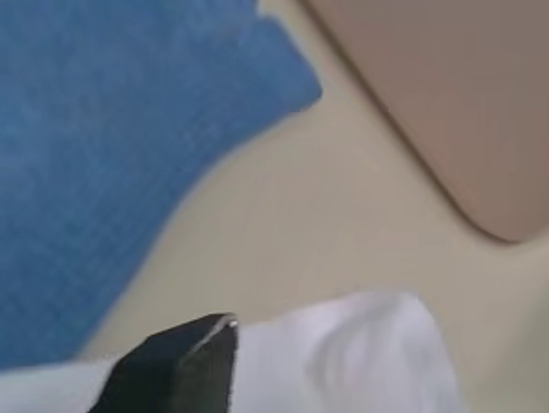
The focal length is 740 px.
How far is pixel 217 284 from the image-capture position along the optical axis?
0.629 feet

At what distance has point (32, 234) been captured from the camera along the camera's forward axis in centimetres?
17.0

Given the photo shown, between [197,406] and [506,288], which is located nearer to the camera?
[197,406]

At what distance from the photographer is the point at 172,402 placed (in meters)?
0.07

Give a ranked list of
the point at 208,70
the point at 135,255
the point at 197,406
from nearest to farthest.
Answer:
the point at 197,406, the point at 135,255, the point at 208,70

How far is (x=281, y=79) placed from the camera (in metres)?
0.26

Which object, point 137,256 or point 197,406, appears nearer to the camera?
point 197,406

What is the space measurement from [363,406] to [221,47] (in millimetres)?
132

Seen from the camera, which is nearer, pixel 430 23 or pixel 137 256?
pixel 137 256

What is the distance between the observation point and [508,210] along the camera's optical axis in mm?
255

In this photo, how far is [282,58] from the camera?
10.38 inches

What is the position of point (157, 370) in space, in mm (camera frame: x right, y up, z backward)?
(-12, -17, -74)

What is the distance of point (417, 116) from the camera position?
269mm

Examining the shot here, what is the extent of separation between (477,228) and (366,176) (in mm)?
47

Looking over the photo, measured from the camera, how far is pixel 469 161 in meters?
0.26

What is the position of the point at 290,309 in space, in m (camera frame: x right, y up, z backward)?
(0.005, -0.028, -0.200)

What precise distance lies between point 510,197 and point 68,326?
0.529 ft

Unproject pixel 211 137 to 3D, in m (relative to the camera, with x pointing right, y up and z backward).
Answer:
(-0.018, 0.020, -0.223)

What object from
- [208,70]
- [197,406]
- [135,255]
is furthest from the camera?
[208,70]

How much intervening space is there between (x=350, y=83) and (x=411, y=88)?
27 mm

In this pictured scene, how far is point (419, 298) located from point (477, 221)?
5.1 cm

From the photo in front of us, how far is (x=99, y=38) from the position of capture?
224 mm

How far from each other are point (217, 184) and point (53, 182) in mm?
49
